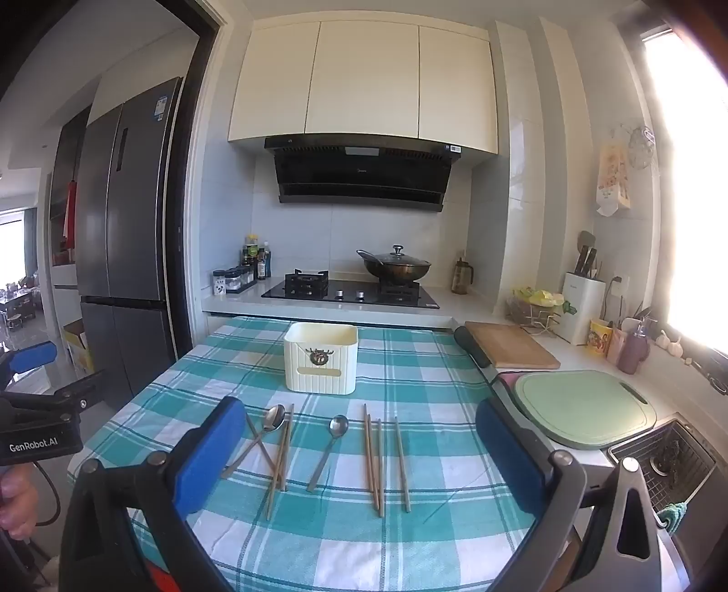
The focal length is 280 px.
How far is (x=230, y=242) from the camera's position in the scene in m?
1.253

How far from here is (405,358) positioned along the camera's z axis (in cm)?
80.5

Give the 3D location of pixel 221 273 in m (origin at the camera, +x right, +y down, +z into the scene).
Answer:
(-0.585, -0.173, 1.076)

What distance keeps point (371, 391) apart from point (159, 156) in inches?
47.68

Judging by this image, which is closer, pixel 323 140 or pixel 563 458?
pixel 563 458

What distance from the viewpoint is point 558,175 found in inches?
32.06

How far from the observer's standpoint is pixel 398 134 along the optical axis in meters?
1.006

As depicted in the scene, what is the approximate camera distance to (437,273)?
1.559 metres

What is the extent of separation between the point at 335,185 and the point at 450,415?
1.202 m

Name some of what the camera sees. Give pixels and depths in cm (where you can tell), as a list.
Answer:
- grey fridge [123, 237]
- green cutting board [587, 405]: 42.7 cm
- cream holder [321, 364]: 58.5 cm
- lidded wok [396, 267]: 116.2 cm
- gas hob [351, 292]
- sink [674, 460]

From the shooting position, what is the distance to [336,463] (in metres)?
0.415

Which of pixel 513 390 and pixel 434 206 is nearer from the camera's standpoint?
pixel 513 390

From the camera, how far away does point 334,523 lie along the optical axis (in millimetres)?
299

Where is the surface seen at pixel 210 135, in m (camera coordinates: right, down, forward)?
(-0.620, -0.748, 0.863)

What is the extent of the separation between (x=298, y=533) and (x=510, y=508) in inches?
12.20

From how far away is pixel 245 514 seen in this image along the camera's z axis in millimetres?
287

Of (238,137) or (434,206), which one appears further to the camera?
(434,206)

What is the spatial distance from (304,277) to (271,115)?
805 mm
